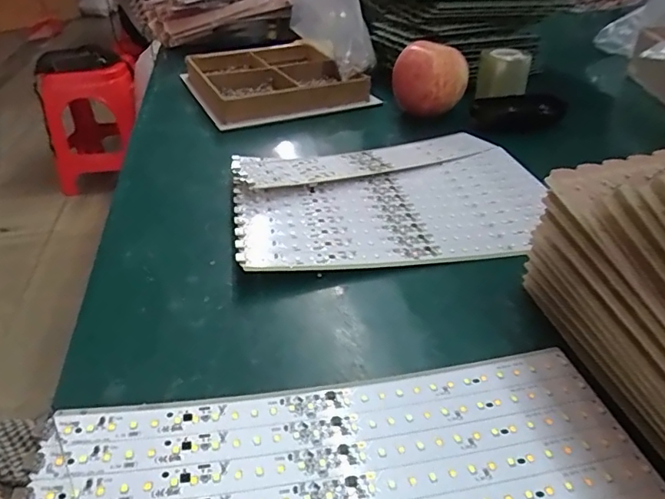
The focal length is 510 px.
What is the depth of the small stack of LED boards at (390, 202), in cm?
47.6
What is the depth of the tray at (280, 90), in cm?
73.5
